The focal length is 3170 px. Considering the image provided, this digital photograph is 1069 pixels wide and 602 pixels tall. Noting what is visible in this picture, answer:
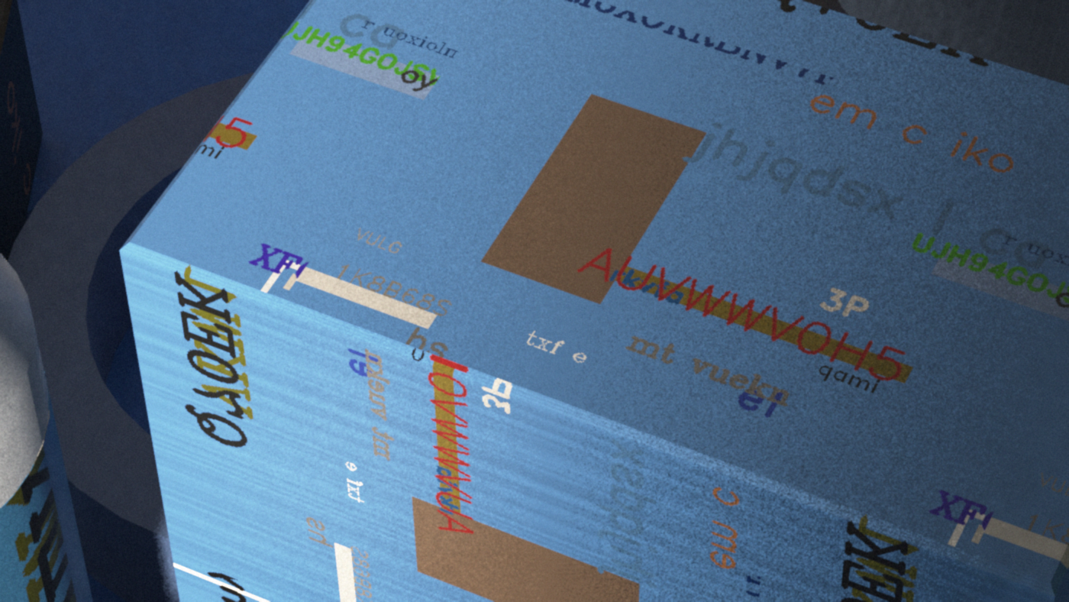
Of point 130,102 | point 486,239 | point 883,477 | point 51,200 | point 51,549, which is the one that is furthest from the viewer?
point 130,102

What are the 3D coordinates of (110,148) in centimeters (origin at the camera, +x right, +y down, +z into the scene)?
(-7.1, -2.5, 52.8)

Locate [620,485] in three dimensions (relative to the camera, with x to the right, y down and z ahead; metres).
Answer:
(0.008, 0.018, 0.311)

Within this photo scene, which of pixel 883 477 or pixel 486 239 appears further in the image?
pixel 486 239

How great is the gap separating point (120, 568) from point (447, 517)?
0.561ft

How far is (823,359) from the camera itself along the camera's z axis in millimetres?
309

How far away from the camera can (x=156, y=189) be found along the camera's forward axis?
0.523 m

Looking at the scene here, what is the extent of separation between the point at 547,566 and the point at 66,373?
186 millimetres

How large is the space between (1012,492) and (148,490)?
21.0 cm

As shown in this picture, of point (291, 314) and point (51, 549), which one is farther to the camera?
point (51, 549)

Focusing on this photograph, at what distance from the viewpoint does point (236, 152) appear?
329 mm

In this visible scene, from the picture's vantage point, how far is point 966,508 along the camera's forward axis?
297mm

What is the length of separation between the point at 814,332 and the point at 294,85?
63 millimetres

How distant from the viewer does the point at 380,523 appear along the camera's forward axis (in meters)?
0.336

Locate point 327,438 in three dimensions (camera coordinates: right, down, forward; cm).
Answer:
(-2.1, 1.4, 32.8)

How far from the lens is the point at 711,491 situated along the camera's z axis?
30.4 centimetres

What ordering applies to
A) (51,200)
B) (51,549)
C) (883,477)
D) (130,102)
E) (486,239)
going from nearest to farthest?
(883,477) < (486,239) < (51,549) < (51,200) < (130,102)

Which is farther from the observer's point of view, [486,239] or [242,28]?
[242,28]

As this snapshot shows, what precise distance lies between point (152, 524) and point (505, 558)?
15.7cm

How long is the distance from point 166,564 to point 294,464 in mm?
150

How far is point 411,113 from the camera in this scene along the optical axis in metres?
0.332

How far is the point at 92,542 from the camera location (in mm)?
491

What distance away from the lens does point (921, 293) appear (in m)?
0.315
